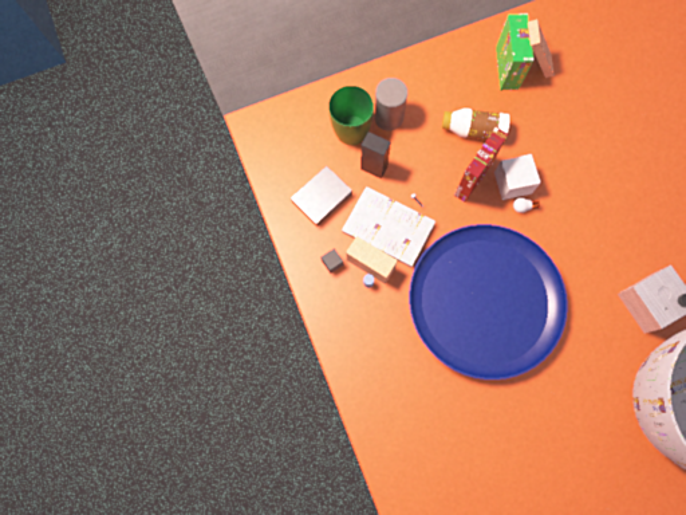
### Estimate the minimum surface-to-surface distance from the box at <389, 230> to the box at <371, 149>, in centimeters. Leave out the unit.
2.8

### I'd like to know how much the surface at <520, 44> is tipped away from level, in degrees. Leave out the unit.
0

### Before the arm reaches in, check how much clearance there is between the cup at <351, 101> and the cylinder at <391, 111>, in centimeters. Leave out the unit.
0.8

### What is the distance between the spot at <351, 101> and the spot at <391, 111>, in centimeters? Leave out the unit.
7.8

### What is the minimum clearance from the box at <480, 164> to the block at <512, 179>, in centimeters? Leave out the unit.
1.1

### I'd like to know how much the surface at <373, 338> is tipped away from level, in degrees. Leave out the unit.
0

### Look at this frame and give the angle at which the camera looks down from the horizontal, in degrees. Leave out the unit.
75

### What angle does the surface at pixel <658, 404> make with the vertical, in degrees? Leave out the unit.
2

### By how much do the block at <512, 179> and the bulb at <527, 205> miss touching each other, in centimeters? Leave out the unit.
0.8

